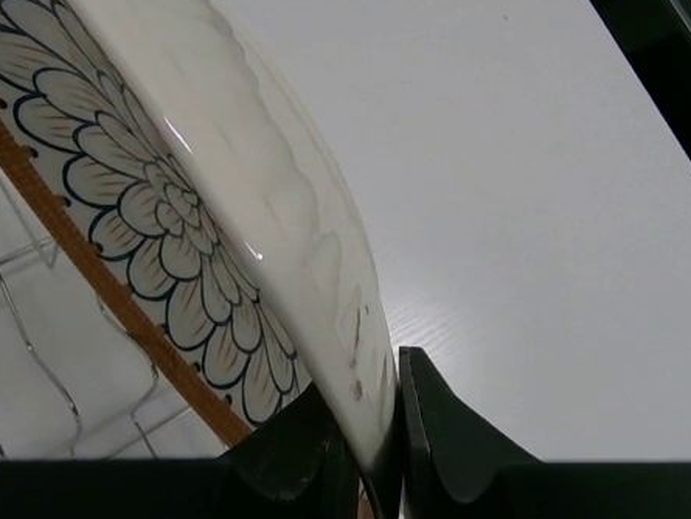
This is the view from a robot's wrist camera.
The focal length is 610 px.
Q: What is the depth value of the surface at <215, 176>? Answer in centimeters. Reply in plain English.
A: From the lens, the surface at <215, 176> is about 8 centimeters away.
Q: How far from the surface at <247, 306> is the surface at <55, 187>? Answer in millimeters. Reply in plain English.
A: Measured in 3D, the distance from the surface at <55, 187> to the surface at <247, 306> is 66 millimeters.
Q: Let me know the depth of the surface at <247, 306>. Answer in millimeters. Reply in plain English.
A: Relative to the camera, the surface at <247, 306> sits at a depth of 202 millimeters.
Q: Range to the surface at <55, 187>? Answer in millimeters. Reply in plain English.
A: The distance from the camera to the surface at <55, 187> is 178 millimeters.
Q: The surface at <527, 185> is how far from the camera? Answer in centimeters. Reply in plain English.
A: The z-distance from the camera to the surface at <527, 185> is 42 centimeters.
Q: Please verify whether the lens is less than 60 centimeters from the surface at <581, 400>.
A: yes
